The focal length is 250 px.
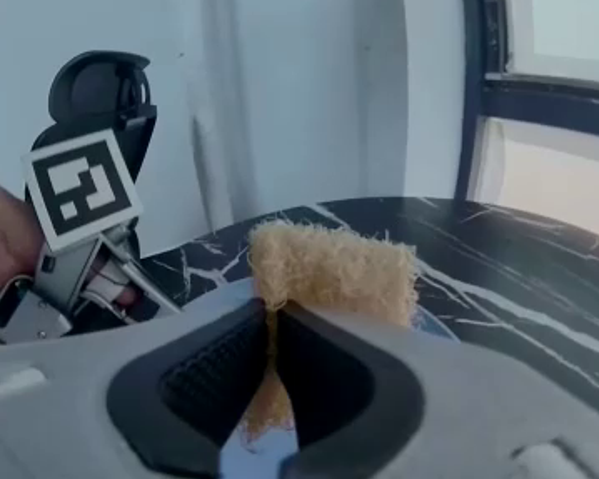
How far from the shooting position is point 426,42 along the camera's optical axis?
13.13 inches

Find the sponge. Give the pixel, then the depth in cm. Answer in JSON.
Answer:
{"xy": [334, 264], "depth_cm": 11.1}

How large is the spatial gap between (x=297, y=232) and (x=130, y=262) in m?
0.126

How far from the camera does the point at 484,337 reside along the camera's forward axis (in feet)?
0.691

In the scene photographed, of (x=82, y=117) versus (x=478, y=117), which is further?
(x=478, y=117)

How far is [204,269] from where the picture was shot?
1.060 feet

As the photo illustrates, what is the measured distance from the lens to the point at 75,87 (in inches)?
13.05

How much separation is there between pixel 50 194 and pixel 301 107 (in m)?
0.647

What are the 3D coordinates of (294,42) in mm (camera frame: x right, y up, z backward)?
(-4, 513, -531)

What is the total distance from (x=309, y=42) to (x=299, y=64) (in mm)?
73

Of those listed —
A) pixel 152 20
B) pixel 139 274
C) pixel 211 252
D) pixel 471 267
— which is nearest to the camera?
pixel 139 274

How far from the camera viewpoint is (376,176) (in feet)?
1.645

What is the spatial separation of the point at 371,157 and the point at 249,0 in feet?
2.329

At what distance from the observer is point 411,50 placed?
0.320m

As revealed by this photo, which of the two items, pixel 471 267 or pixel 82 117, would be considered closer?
pixel 471 267

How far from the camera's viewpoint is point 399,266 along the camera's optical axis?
108 mm

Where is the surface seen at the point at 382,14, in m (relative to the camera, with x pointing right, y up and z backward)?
(0.155, 0.369, -0.310)

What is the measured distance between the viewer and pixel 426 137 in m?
0.436
